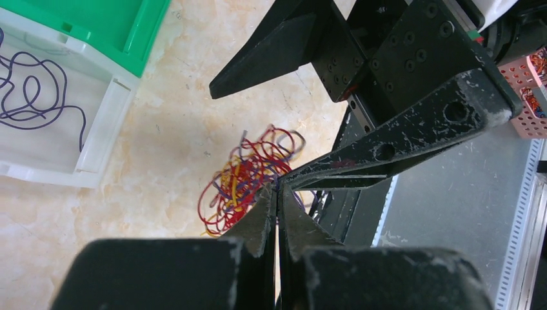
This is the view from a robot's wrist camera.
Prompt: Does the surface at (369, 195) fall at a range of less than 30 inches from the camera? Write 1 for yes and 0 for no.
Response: 1

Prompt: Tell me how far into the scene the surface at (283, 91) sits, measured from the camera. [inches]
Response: 15

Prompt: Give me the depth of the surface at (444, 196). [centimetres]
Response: 51

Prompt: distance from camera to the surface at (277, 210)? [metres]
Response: 0.11

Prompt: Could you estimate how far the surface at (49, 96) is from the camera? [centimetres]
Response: 28

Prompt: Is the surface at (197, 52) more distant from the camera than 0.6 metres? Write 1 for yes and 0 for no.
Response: 0

